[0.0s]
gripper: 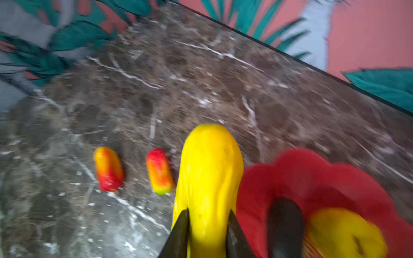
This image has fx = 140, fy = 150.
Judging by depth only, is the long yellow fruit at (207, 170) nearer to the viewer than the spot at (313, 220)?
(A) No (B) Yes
B

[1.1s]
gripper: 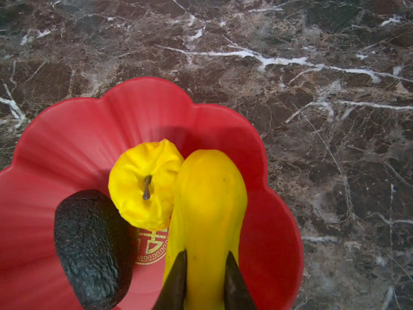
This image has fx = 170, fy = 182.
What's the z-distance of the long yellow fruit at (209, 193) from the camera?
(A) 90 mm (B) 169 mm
A

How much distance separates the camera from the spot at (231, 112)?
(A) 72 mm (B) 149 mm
B

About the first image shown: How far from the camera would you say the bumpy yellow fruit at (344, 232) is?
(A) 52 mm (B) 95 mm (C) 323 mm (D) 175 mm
D

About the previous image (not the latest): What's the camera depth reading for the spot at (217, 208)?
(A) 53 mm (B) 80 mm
B

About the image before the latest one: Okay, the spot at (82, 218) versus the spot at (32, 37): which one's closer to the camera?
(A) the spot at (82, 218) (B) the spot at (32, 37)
A

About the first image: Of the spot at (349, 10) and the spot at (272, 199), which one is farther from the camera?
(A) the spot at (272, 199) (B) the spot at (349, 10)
B

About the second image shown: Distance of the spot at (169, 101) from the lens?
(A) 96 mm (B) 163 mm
B

